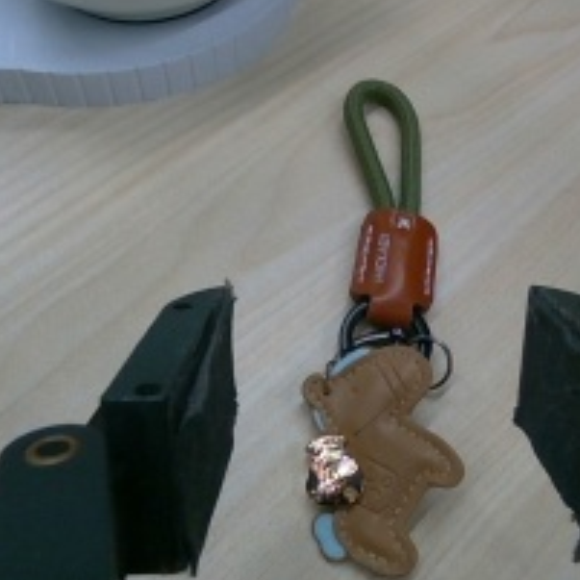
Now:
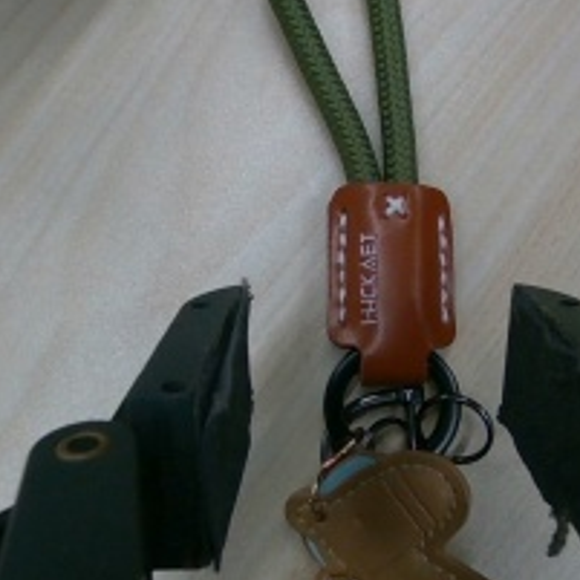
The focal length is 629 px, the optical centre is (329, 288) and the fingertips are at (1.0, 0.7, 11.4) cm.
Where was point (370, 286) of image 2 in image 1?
[382, 261]
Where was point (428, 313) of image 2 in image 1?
[416, 285]
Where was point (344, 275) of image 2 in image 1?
[366, 259]
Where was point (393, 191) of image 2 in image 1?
[404, 215]
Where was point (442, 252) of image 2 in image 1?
[429, 257]
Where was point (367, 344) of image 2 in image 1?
[375, 295]
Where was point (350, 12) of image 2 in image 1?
[391, 139]
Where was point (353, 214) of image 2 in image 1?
[377, 225]
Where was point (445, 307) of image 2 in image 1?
[428, 286]
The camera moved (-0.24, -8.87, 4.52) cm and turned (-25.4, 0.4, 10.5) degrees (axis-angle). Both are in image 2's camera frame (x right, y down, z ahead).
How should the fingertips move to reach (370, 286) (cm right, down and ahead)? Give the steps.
In image 1: (382, 261)
Lens distortion: small
Corrected for the turn = (382, 261) rotated by (25.4, -0.4, -10.5) degrees = (350, -53)
Parallax in y = -53 - 286 = -339 px
Pixels from centre = -53 - 288 = -341 px
Depth = (focal length * move down - pixels from centre * move ahead) / parallax = (629 * (-8.87) - (-341) * 4.52) / (-339) = (-5579.23 - (-1541.32)) / (-339) = -4037.91 / (-339) = 11.9 cm
Right of the camera = (x - centre x) * depth / focal length = (370 - 329) * 11.9 / 629 = 0.8 cm
Down from the camera = (y - centre y) * depth / focal length = (286 - 288) * 11.9 / 629 = 0.0 cm
From the fingertips = (right, down, depth) - fingertips = (0.8, 0.0, 11.9) - (1.0, 0.7, 11.4) = (-0.2, -0.7, 0.5) cm
Would closing now pinch that exact spot? maybe
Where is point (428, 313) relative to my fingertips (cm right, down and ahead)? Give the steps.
In image 1: (416, 285)
Lens distortion: small
Corrected for the turn = (416, 285) rotated by (25.4, -0.4, -10.5) degrees = (391, -31)
Parallax in y = -31 - 313 = -344 px
Pixels from centre = -31 - 288 = -319 px
Depth = (focal length * move down - pixels from centre * move ahead) / parallax = (629 * (-8.87) - (-319) * 4.52) / (-344) = (-5579.23 - (-1441.88)) / (-344) = -4137.35 / (-344) = 12.0 cm
Right of the camera = (x - centre x) * depth / focal length = (428 - 329) * 12.0 / 629 = 1.9 cm
Down from the camera = (y - centre y) * depth / focal length = (313 - 288) * 12.0 / 629 = 0.5 cm
From the fingertips = (right, down, depth) - fingertips = (1.9, 0.5, 12.0) - (1.0, 0.7, 11.4) = (0.9, -0.2, 0.6) cm
Would closing now pinch that exact spot? maybe
